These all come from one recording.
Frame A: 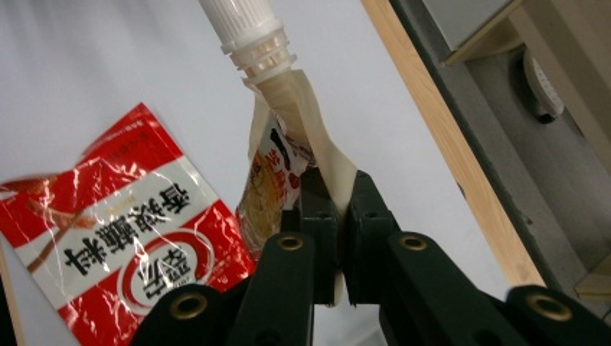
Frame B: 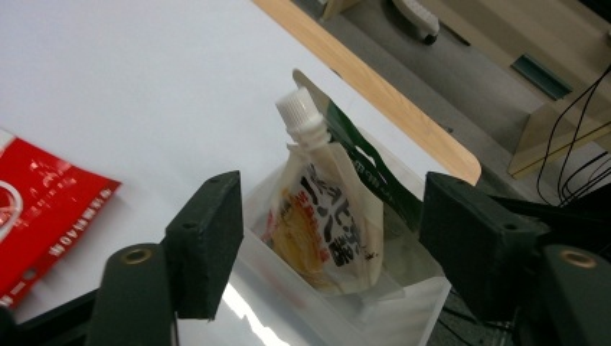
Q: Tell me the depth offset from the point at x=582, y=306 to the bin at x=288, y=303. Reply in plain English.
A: How much farther the bin at x=288, y=303 is than the point at x=582, y=306 from the camera: 20 centimeters.
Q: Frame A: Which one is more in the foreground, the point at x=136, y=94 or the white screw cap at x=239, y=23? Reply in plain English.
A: Out of the point at x=136, y=94 and the white screw cap at x=239, y=23, closest to the camera is the white screw cap at x=239, y=23.
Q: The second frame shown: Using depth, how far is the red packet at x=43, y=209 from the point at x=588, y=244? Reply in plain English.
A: distance from the red packet at x=43, y=209 to the point at x=588, y=244 is roughly 135 centimeters
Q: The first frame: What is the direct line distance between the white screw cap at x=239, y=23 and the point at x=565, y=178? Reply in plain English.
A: Straight-line distance, the white screw cap at x=239, y=23 to the point at x=565, y=178: 195 centimeters.
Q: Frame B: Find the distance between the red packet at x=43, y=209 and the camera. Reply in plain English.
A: As far as I can tell, the red packet at x=43, y=209 is 23 centimeters from the camera.
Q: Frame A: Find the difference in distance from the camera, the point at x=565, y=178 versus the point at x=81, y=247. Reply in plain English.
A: Measured from the camera, the point at x=565, y=178 sits behind the point at x=81, y=247 by 127 centimeters.
